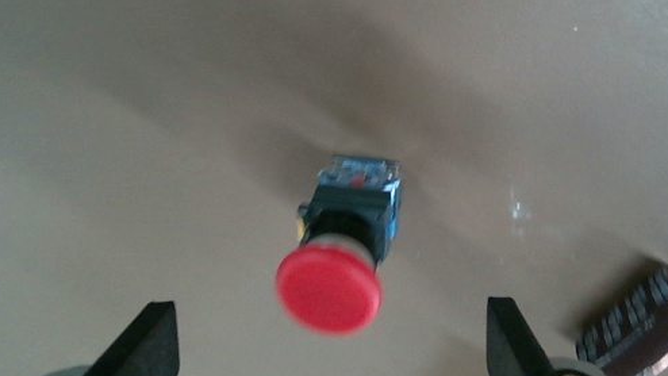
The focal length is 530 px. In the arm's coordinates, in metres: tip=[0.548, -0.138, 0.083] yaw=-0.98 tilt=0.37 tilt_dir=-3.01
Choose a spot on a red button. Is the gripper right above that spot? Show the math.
Red button: pixel (326, 290)
Where the gripper would land: (349, 263)
Gap right in the picture: about -0.007 m
Gap up in the picture: about -0.009 m
Picture right, in the arm's axes = (cos(yaw), sin(yaw)) = (cos(-0.98), sin(-0.98)) = (0.557, -0.830)
Picture up, in the arm's axes = (-sin(yaw), cos(yaw)) = (0.830, 0.557)
Move = gap right * picture right + gap up * picture up = -0.007 * (0.557, -0.830) + (-0.009) * (0.830, 0.557) = (-0.011, 0.001) m
New position = tip + move = (0.548, -0.138) + (-0.011, 0.001) = (0.537, -0.137) m
Length of the move = sqrt((-0.011)^2 + 0.001^2) = 0.011 m
Lined up (within 0.02 m)? 0.011 < 0.02, so yes
